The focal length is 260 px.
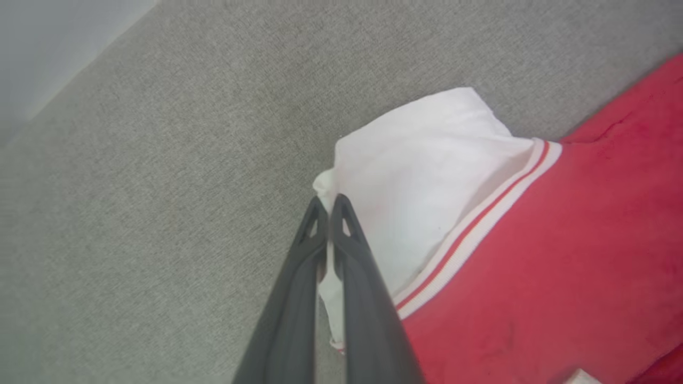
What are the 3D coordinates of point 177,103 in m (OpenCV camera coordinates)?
(-0.104, -0.051, 0.164)

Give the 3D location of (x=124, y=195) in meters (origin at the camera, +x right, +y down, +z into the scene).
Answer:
(-0.140, 0.007, 0.165)

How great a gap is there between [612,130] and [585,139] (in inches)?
0.80

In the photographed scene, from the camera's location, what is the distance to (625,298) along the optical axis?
0.168m

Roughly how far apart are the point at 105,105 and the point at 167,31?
64 mm

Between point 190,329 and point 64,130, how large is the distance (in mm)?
159

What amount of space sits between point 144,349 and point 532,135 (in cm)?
28.7

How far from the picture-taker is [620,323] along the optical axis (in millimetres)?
170

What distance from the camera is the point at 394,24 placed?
16.0 cm

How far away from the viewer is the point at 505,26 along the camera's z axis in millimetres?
159

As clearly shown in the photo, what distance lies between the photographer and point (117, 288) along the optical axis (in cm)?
16.5

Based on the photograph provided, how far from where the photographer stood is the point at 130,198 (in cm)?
16.5

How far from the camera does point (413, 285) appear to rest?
0.537 ft

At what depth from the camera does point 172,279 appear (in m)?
0.164

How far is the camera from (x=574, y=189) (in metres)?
0.161

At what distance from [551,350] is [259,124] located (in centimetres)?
24.4

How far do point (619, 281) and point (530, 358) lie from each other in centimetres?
8.0

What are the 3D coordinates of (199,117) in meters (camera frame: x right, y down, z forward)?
(-0.089, -0.042, 0.163)
